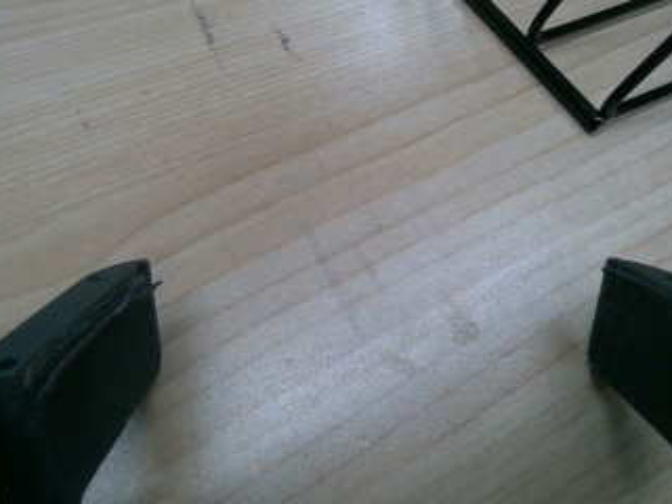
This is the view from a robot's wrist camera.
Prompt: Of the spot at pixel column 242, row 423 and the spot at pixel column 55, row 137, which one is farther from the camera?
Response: The spot at pixel column 55, row 137

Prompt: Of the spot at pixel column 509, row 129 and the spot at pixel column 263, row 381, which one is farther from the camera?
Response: The spot at pixel column 509, row 129

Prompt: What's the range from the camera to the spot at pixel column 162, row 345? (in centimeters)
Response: About 10.0 centimeters

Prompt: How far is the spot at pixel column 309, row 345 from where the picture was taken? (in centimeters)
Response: About 10.0 centimeters

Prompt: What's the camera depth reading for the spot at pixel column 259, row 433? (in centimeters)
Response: About 9.2 centimeters

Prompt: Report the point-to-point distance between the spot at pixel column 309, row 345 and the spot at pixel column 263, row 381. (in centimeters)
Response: About 1.2 centimeters

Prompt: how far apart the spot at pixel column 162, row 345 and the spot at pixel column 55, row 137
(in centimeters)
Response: About 7.2 centimeters

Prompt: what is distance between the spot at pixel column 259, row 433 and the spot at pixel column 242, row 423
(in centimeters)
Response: About 0.4 centimeters

